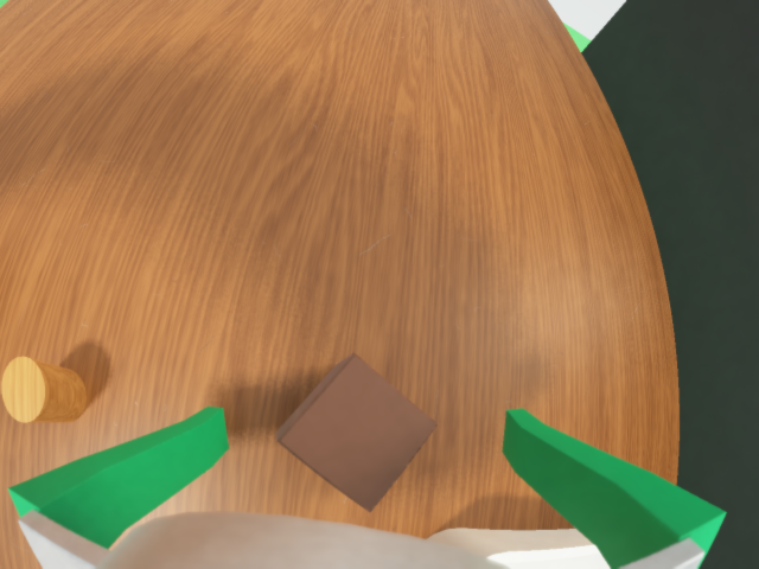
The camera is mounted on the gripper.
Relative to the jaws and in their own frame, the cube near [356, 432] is 0.2 cm to the left, 0.3 cm up and 0.1 cm back.
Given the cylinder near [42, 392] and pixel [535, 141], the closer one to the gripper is the cylinder near [42, 392].
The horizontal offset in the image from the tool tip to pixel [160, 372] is 9.4 cm to the left.
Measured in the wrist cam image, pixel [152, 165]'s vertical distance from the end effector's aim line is 12.1 cm up.
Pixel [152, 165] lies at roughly 16.7 cm from the camera.
